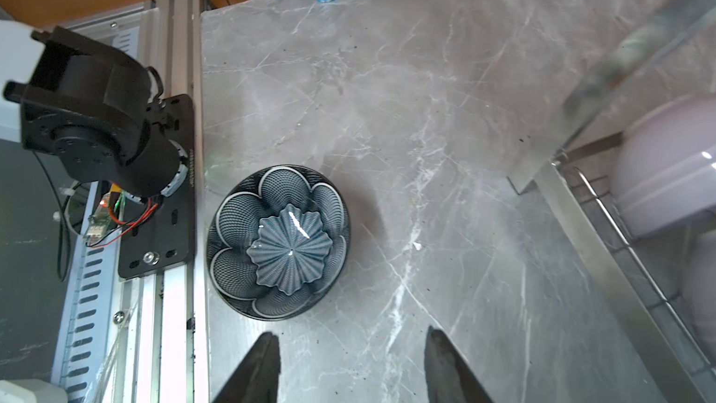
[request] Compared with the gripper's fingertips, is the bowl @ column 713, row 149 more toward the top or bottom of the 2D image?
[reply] top
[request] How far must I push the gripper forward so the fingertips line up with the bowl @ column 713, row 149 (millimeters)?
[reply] 98 mm
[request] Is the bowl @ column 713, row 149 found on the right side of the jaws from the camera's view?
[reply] yep
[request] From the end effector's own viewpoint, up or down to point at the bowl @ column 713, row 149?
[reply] up
